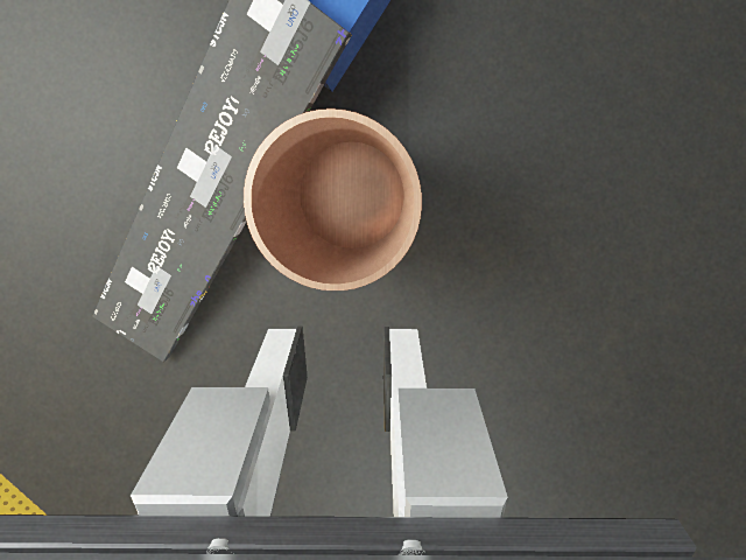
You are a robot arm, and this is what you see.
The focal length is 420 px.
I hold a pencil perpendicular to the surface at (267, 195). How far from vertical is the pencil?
89 degrees

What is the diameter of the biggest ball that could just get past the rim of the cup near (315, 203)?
7.2 cm

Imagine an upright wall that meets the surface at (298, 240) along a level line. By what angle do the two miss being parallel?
1 degree

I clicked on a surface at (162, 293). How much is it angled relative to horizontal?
11 degrees

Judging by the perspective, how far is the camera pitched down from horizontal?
76 degrees

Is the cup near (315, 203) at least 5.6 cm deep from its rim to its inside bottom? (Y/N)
Y

